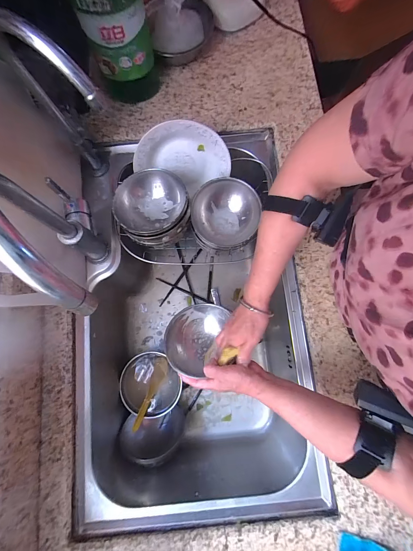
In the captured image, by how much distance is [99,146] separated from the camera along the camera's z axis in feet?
1.775

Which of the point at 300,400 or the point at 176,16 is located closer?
the point at 300,400

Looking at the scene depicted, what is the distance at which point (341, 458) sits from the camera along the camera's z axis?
29.8 centimetres

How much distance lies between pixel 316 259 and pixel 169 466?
51.5 cm

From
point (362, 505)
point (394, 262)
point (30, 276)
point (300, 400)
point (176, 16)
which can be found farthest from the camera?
point (176, 16)

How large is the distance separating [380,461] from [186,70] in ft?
2.519

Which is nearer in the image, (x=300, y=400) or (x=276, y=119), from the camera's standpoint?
(x=300, y=400)

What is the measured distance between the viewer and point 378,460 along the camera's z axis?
0.900 ft

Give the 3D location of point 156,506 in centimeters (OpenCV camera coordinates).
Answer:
(-8.5, 39.2, 41.6)

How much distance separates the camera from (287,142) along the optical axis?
512 mm

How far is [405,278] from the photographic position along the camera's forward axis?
0.762 feet

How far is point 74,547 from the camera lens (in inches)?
15.26

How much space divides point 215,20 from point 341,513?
992 millimetres

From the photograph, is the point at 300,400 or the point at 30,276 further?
the point at 300,400

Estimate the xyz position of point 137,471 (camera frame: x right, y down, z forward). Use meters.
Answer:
(-0.138, 0.391, 0.490)

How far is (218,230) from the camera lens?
0.539 meters

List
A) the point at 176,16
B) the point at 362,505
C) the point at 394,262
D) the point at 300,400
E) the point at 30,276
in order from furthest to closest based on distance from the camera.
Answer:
the point at 176,16
the point at 362,505
the point at 300,400
the point at 394,262
the point at 30,276

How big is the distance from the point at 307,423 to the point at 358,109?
0.363 metres

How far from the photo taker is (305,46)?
22.03 inches

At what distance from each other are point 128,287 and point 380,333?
0.562 m

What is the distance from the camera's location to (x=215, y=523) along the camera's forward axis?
0.400 m

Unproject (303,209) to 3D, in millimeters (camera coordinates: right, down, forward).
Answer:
(129, -87, 323)

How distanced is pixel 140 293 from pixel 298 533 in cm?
56.0
